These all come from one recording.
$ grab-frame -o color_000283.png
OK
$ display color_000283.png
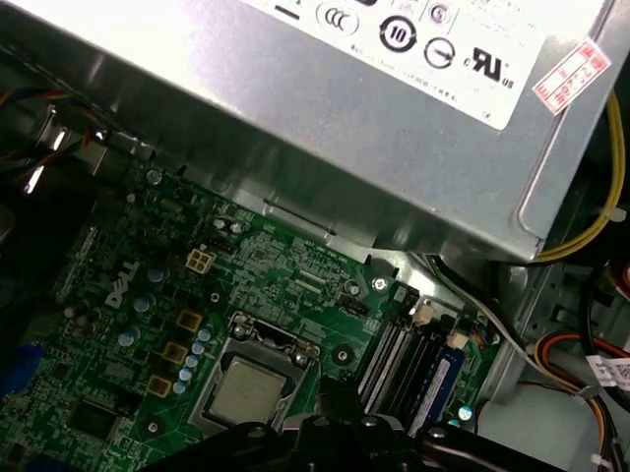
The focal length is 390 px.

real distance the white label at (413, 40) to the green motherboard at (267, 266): 6.1 inches
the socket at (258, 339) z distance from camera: 8.1 inches
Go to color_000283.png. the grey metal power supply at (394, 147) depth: 2.7 inches
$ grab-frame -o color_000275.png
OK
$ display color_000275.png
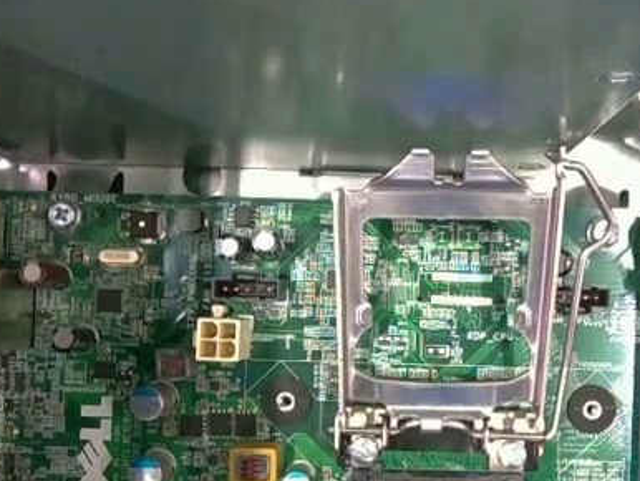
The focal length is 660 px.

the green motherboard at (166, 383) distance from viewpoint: 6.4 inches
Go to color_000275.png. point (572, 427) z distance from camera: 6.0 inches
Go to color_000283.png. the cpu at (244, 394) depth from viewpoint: 8.0 inches
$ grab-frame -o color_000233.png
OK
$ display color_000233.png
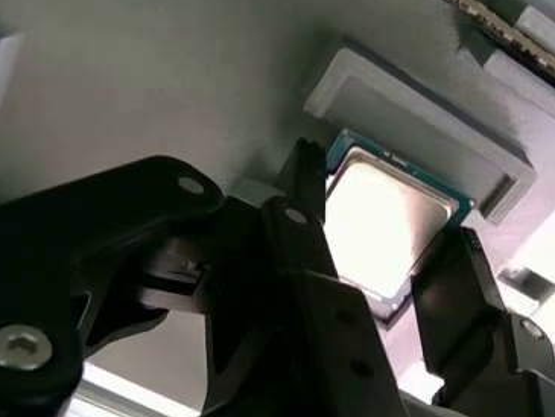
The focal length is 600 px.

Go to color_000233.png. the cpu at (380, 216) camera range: 5.7 inches
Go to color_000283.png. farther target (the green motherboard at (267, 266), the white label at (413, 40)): the green motherboard
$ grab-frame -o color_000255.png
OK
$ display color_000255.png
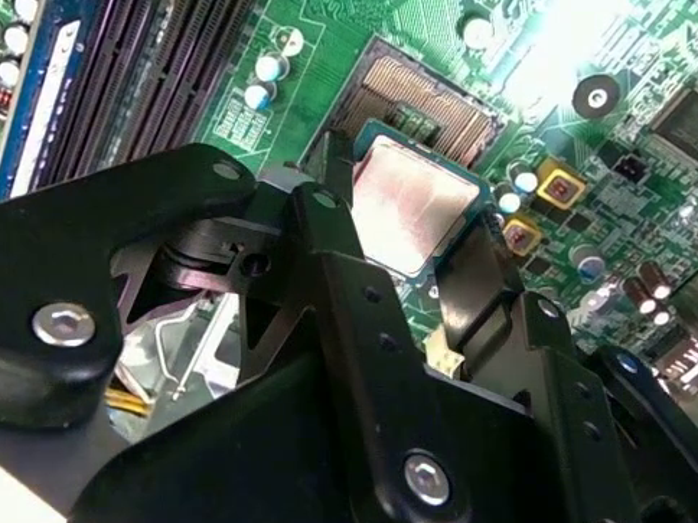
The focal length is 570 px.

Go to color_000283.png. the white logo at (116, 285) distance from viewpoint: 8.0 inches
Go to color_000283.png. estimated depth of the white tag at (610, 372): 5.9 inches
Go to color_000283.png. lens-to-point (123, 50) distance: 2.6 inches
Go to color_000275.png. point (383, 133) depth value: 5.1 inches
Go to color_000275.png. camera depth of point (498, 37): 3.2 inches
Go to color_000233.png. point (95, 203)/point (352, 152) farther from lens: point (352, 152)
